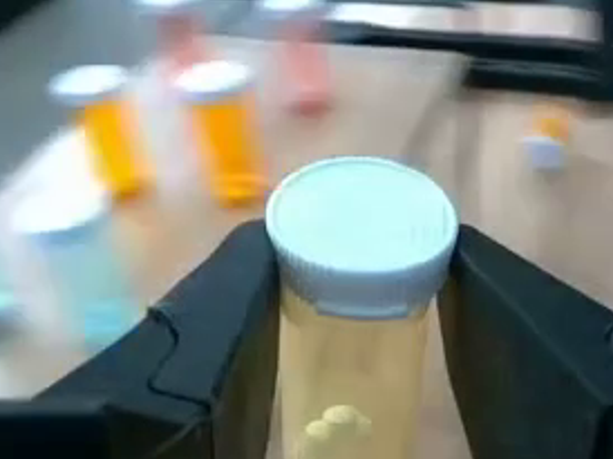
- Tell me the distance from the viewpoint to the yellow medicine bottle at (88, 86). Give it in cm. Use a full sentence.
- The range from the camera to the yellow medicine bottle at (88, 86) is 31.8 centimeters.
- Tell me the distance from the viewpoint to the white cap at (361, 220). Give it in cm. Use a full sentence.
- The range from the camera to the white cap at (361, 220) is 10.0 centimeters.
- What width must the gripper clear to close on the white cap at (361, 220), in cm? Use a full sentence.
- The real-world width of the white cap at (361, 220) is close to 2.4 centimeters.
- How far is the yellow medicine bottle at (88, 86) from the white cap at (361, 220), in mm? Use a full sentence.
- The real-world distance between the yellow medicine bottle at (88, 86) and the white cap at (361, 220) is approximately 243 millimeters.
